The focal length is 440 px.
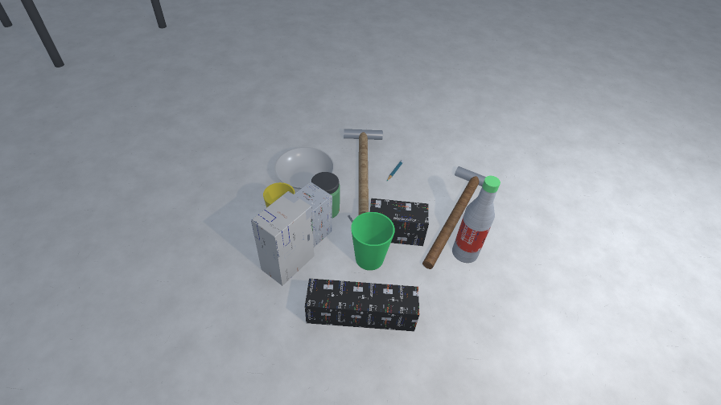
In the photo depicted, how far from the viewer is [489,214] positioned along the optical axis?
0.88 m

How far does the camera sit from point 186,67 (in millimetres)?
1464

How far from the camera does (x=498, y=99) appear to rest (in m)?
1.43

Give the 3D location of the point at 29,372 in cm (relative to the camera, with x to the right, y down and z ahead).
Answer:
(-58.9, 30.3, 78.5)

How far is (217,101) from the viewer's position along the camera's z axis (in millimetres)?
1349

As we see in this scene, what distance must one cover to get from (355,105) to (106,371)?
94.5 centimetres

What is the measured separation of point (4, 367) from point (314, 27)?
4.604ft

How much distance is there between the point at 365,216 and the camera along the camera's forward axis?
0.94m

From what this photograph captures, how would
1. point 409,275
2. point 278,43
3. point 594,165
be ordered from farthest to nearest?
point 278,43, point 594,165, point 409,275

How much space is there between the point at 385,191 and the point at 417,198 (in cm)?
8.3

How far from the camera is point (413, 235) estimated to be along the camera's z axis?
989 mm

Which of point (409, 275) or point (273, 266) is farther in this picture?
point (409, 275)

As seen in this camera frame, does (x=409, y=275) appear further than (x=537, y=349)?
Yes

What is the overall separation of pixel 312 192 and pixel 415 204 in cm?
23.3

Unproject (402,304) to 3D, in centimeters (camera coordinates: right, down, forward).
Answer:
(8.0, 19.4, 83.5)

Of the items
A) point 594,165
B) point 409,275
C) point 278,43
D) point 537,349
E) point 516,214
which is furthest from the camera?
point 278,43

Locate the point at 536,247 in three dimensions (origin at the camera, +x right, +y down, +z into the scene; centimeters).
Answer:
(41.1, 10.4, 103.2)

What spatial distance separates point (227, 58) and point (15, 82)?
2.097ft

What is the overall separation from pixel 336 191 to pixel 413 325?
339 mm

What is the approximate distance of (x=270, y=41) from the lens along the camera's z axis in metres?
1.61

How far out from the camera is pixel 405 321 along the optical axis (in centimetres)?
84.4

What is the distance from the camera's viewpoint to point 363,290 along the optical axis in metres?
0.85

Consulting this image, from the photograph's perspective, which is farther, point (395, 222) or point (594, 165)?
point (594, 165)
